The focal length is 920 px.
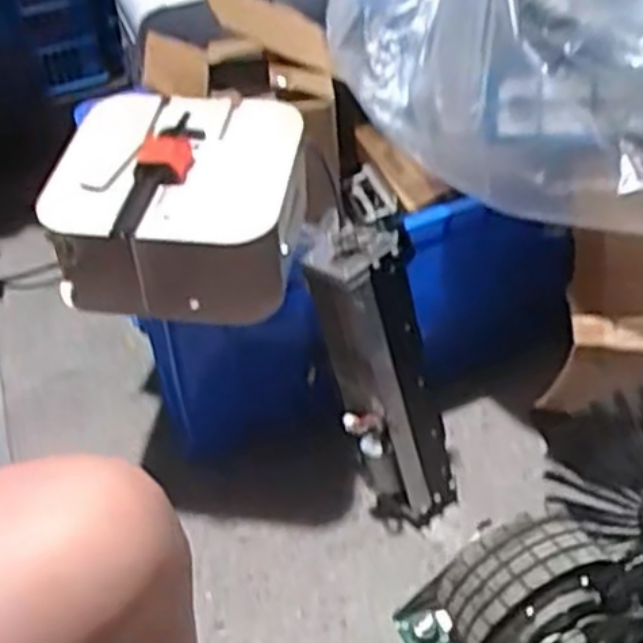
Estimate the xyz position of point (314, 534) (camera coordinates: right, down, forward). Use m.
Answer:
(-0.008, 0.252, 1.101)

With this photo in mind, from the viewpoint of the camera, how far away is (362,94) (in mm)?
1107

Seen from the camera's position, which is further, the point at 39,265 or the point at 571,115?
the point at 39,265

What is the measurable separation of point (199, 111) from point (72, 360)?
46.1 cm

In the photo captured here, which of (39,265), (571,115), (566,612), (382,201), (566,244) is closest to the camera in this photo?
(566,612)

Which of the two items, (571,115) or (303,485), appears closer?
(571,115)

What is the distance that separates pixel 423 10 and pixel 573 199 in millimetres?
345

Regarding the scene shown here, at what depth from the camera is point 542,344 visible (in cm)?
116.1

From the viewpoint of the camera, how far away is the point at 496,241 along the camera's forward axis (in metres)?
1.051

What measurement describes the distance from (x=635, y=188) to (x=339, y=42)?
45.9 centimetres

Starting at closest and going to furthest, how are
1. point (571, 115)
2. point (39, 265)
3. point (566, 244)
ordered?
point (571, 115), point (566, 244), point (39, 265)

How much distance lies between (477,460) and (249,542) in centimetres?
33.9

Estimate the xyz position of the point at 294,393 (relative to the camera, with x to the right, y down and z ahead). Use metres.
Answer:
(-0.034, 0.090, 1.159)

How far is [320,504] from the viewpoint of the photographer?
1201 millimetres

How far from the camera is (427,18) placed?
1.127 metres

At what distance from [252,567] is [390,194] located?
47.6 cm

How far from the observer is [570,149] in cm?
92.1

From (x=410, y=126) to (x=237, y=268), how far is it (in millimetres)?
344

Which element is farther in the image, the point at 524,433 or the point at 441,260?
the point at 524,433

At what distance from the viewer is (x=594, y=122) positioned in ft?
3.054

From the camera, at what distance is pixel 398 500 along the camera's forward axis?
3.581 feet

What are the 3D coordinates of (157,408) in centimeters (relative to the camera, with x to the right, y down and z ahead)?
(-22.8, 12.0, 127.3)

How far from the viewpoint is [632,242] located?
0.953m
